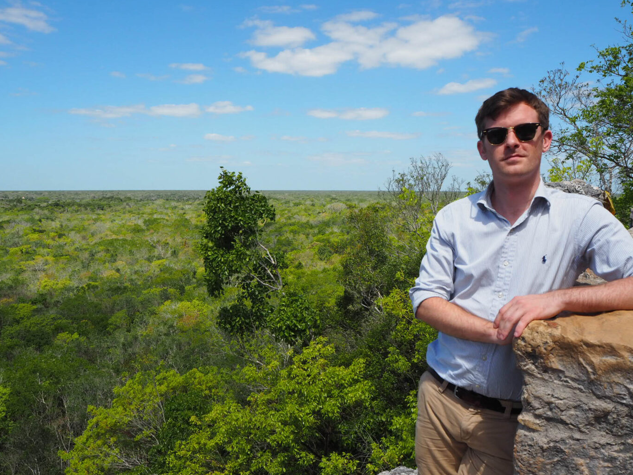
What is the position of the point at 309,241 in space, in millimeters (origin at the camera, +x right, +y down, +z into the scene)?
(-538, 304, 32973)

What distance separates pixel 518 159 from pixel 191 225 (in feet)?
140

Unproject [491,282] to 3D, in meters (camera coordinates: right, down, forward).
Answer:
(0.82, 0.21, 2.03)

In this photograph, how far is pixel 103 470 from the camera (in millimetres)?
10981

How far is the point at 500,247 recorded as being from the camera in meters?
2.02

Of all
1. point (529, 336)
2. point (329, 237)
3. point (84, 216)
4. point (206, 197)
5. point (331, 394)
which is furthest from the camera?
point (84, 216)

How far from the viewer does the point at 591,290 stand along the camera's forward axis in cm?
178

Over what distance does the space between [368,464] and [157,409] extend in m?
6.96

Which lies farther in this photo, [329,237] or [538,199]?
[329,237]

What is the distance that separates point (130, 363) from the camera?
16.7 meters

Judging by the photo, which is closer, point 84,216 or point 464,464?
point 464,464

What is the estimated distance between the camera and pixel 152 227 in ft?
138

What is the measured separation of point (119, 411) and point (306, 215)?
36237 mm

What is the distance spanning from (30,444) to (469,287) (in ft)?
48.3

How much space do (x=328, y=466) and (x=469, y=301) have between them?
775 centimetres

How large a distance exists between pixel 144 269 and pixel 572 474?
96.4ft

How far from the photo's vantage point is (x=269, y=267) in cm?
1245

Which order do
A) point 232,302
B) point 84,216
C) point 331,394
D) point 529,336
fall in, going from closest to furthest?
point 529,336
point 331,394
point 232,302
point 84,216

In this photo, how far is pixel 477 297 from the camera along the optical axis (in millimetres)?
2049

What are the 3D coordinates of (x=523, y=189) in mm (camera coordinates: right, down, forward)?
(975, -226, 2056)

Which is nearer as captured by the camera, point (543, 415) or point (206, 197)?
point (543, 415)

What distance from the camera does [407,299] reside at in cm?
1030

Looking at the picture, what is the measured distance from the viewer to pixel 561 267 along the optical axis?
1941 millimetres
